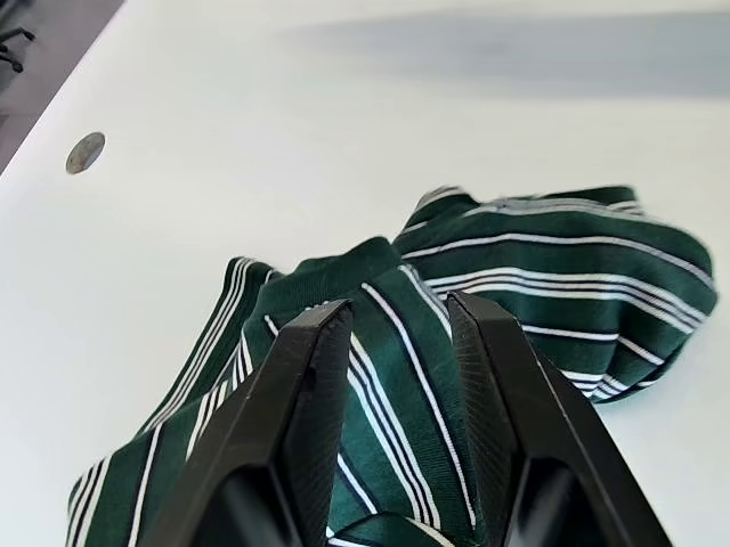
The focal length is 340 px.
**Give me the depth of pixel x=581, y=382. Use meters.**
0.145 m.

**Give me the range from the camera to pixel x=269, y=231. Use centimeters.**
23.6 cm.

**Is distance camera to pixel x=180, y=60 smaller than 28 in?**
Yes.

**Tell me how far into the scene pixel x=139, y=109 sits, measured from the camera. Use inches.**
12.7 in.

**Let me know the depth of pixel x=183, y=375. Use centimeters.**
21.1 cm.

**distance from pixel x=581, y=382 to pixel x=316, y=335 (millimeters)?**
125 mm.

